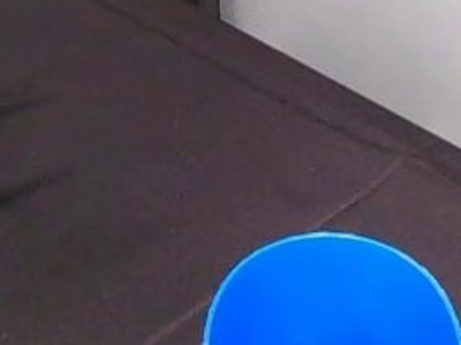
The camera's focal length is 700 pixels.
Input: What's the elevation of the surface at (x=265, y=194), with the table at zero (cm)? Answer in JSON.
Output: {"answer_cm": 0.0}
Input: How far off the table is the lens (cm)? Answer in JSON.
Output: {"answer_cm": 28.2}
